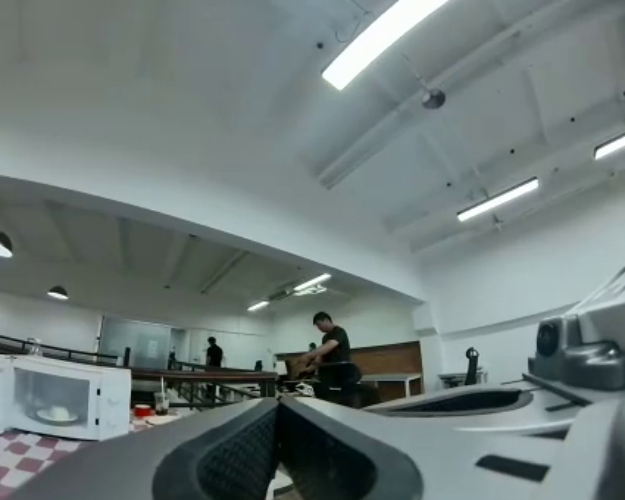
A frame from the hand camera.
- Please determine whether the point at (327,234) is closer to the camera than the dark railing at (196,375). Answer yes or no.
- No
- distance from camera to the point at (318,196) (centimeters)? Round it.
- Looks like 294cm.
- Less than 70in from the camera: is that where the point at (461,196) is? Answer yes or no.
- No
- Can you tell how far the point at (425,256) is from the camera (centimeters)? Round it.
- I'd say 445cm.
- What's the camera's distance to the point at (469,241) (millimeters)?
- Close to 3866mm.
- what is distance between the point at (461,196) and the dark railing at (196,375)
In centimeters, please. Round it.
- roughly 391cm
